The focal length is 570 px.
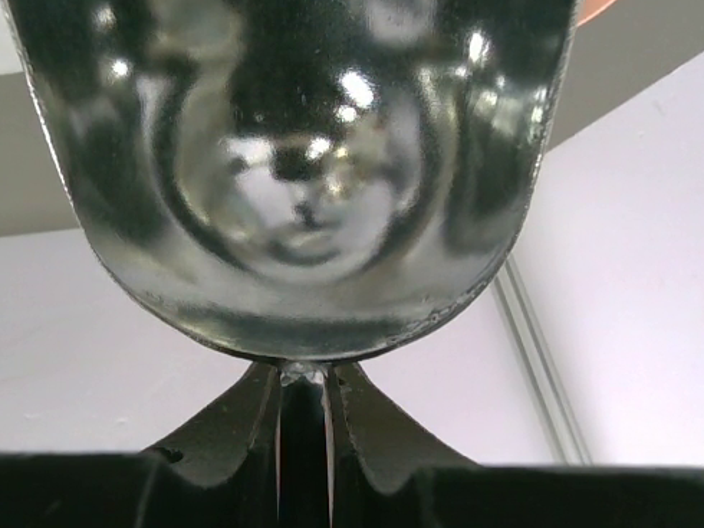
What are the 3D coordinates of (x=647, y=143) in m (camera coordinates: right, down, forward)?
(0.315, -0.129, 0.614)

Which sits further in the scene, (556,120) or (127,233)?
(556,120)

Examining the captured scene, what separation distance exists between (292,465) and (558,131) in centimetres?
62.8

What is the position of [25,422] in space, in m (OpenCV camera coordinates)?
(-0.273, 0.132, 0.453)

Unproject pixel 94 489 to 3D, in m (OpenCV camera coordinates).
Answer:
(-0.015, 0.013, 0.032)

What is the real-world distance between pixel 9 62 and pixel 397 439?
0.259m

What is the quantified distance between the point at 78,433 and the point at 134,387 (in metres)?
0.060

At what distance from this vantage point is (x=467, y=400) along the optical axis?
2.228ft

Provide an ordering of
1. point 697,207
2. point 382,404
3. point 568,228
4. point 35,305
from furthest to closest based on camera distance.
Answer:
point 568,228 → point 697,207 → point 35,305 → point 382,404

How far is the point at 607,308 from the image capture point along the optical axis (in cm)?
68.0

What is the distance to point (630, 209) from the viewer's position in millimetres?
639

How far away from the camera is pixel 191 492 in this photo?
0.040m

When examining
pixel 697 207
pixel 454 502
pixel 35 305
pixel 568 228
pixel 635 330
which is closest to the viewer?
pixel 454 502

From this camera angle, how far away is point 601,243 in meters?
0.673

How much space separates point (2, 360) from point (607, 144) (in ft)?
2.140

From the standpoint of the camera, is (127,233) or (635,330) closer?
(127,233)

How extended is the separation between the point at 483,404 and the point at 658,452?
197 mm

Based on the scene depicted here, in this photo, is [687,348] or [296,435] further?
[687,348]

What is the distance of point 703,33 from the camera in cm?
51.1

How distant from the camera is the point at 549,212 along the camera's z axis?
726mm

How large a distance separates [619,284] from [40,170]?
60.2 cm

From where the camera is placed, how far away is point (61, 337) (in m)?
0.486

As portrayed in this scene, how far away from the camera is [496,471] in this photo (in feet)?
0.110
